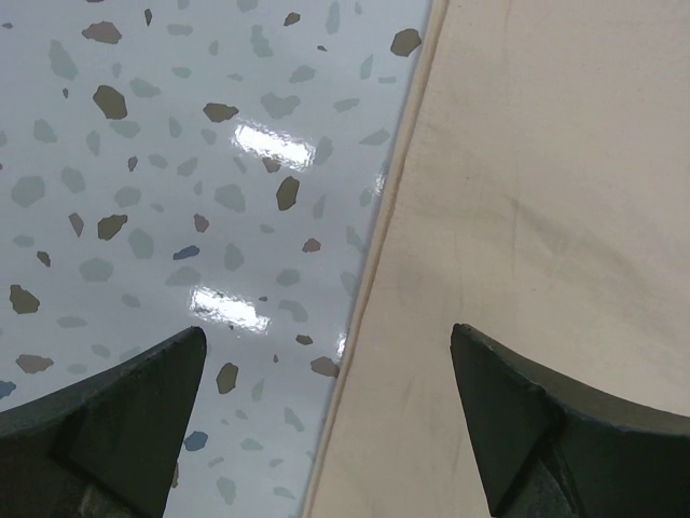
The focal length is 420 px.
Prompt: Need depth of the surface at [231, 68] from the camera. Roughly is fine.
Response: 24 centimetres, roughly.

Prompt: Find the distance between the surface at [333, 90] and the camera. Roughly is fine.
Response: Depth: 25 centimetres.

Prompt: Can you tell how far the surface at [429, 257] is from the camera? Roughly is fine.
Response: Roughly 26 centimetres from the viewpoint.

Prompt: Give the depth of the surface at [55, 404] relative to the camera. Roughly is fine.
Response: Maybe 8 centimetres.

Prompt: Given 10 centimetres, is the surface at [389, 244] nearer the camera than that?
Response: nope

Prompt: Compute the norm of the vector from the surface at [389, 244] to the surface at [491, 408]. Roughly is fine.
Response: Around 15 centimetres.

